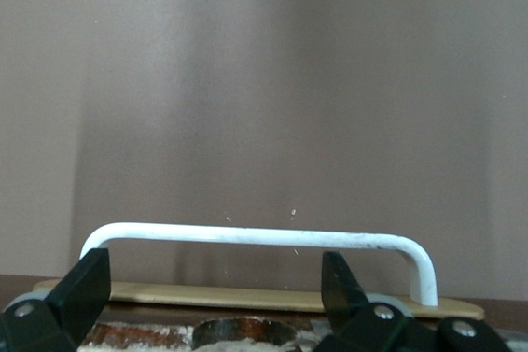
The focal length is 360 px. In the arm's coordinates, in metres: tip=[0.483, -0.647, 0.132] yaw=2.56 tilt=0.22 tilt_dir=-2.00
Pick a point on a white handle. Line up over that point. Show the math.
White handle: at (254, 234)
Spot straight below the gripper: (232, 229)
Error right in the picture: about 0.018 m
Error up in the picture: about 0.011 m
Picture right, in the arm's axes = (cos(yaw), sin(yaw)) = (cos(2.56), sin(2.56)) = (-0.836, 0.549)
Picture up, in the arm's axes = (-sin(yaw), cos(yaw)) = (-0.549, -0.836)
Move = error right * picture right + error up * picture up = 0.018 * (-0.836, 0.549) + 0.011 * (-0.549, -0.836) = (-0.021, 0.001) m
Goal = tip + move = (0.483, -0.647) + (-0.021, 0.001) = (0.462, -0.646) m
Length of the move = sqrt((-0.021)^2 + 0.001^2) = 0.021 m
Lined up before the move (within 0.02 m)? 0.021 >= 0.02, so no
